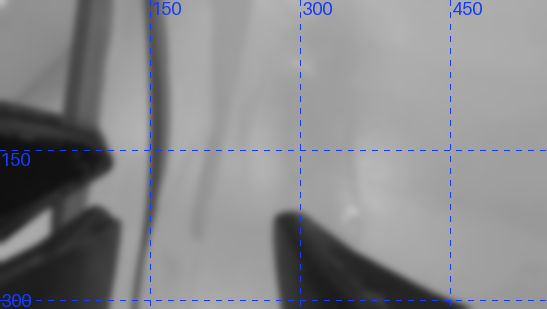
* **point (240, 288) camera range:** 41.8 cm
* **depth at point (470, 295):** 39.6 cm
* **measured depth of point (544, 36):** 41.2 cm
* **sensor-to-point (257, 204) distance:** 42.5 cm
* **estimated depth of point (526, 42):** 41.3 cm
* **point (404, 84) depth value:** 42.1 cm
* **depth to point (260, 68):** 43.8 cm
